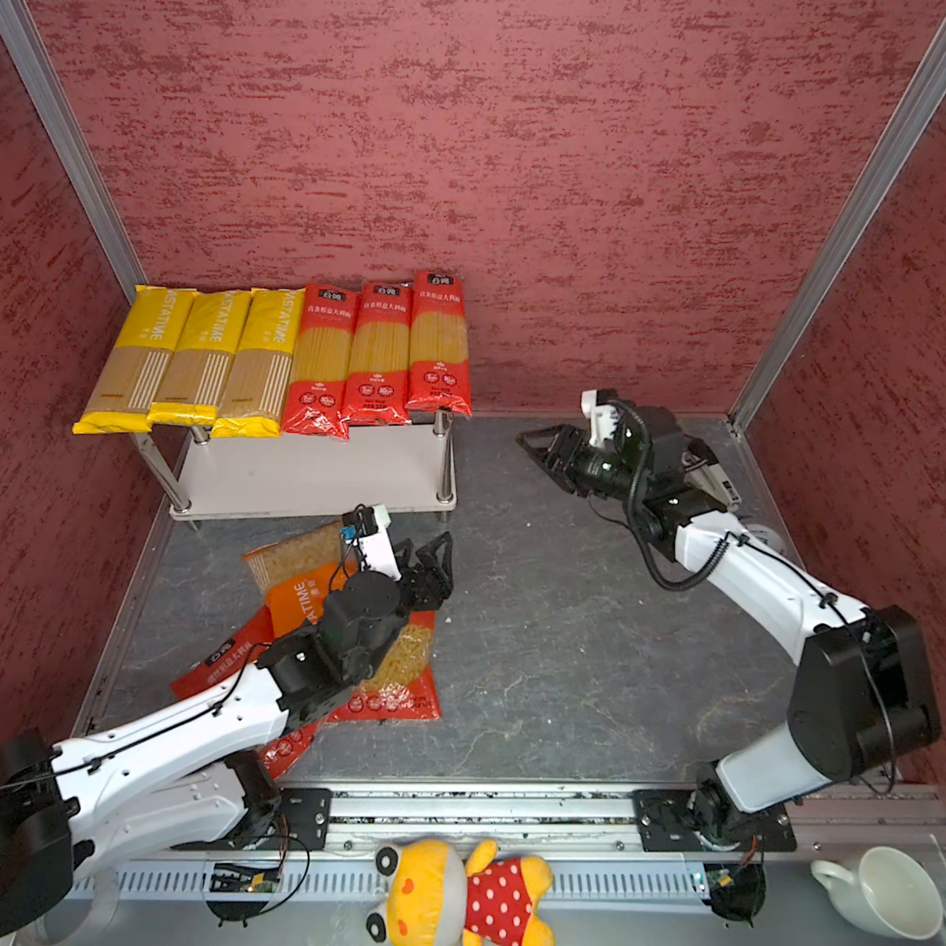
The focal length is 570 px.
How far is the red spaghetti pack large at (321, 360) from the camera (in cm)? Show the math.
Actual size ≈ 7.8 cm
Endpoints: (293, 357), (349, 363)
Apparent size = sqrt((349 - 293)^2 + (363 - 357)^2) = 56 px
Distance from the camera = focal length * actual size / apparent size = 570 * 7.8 / 56 = 79.4 cm
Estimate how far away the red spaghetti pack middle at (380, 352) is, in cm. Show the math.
Actual size ≈ 8.7 cm
Endpoints: (348, 352), (411, 352)
Apparent size = 411 - 348 = 63 px
Distance from the camera = focal length * actual size / apparent size = 570 * 8.7 / 63 = 78.7 cm
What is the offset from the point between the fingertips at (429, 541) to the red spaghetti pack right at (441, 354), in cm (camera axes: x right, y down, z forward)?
1.6, -25.6, 3.1
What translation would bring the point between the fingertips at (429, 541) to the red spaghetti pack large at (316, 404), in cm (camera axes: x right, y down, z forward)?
-14.4, -18.0, -3.0
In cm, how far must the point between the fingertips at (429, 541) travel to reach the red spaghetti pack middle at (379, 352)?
26.7
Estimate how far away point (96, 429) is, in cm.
71.6
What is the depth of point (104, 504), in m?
0.947
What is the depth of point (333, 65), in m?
0.757
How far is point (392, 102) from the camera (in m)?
0.790
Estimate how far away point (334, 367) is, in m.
0.775
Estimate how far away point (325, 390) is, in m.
0.746
